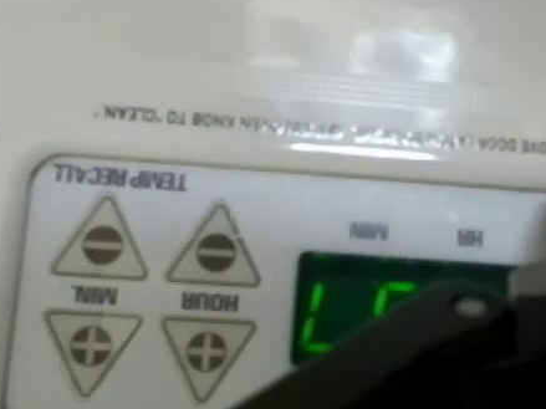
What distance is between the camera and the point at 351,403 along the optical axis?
102 millimetres

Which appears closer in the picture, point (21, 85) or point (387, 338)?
point (387, 338)

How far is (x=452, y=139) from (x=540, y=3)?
0.109 feet

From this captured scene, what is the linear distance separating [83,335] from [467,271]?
0.07 m

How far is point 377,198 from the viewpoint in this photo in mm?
174

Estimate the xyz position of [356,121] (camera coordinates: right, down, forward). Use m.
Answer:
(0.016, -0.016, 0.175)

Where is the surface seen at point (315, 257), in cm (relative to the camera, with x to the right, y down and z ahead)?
(0.8, 1.0, 17.4)

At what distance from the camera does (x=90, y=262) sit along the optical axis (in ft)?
0.58

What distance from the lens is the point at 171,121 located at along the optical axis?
176 millimetres

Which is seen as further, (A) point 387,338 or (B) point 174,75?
(B) point 174,75

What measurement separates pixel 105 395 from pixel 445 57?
89 mm

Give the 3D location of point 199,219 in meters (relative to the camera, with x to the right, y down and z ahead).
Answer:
(-0.013, 0.003, 0.176)

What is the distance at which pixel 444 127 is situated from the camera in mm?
174

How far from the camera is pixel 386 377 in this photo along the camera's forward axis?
106 millimetres

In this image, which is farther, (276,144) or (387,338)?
(276,144)

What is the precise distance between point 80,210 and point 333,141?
0.157ft

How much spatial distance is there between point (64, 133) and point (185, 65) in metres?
0.03

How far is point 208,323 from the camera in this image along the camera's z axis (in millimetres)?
174

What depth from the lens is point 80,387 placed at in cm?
17.5

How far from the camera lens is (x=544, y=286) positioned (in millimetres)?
164

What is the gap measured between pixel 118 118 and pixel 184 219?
0.073 ft
